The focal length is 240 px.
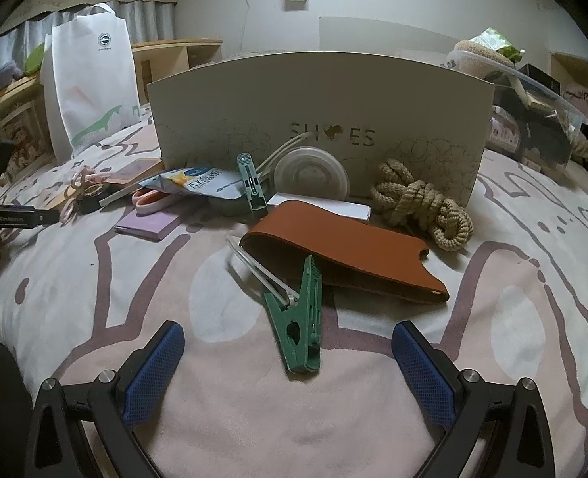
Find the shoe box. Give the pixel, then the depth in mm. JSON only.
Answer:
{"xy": [319, 111], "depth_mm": 162}

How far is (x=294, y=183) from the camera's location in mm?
168

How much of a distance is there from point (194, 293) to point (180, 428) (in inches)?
2.71

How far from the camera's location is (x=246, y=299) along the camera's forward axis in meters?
0.11

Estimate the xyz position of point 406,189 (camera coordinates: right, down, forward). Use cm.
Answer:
(7.2, -3.2, 14.3)

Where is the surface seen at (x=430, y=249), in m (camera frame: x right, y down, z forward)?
(0.088, 0.005, 0.141)

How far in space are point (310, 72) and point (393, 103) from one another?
0.06 meters

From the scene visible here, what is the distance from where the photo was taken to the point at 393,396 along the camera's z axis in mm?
73

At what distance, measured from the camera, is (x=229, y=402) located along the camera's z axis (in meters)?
0.07

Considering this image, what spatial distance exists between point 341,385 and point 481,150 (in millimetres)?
184

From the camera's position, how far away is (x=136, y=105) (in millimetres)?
525

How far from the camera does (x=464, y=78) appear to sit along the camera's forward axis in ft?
0.36

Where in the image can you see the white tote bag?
(88, 79)

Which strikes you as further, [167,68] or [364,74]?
[167,68]

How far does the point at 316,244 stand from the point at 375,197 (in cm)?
6.8

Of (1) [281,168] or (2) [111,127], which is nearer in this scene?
(1) [281,168]

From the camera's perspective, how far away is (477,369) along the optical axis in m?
0.07

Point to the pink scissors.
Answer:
[74, 197]

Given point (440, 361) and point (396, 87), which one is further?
point (396, 87)

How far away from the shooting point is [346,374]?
0.08m
